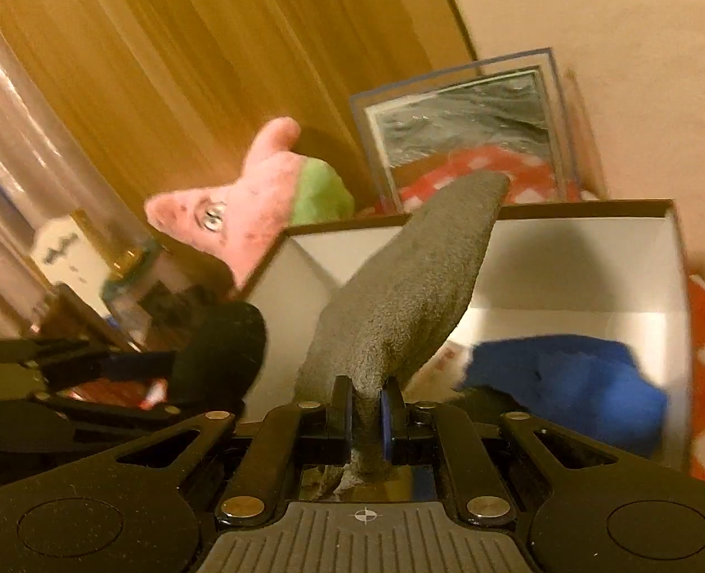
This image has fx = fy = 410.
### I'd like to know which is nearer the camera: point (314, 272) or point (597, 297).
Should be point (597, 297).

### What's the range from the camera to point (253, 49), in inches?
Estimated at 16.6 in.

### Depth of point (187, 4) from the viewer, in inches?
Approximately 14.5 in.

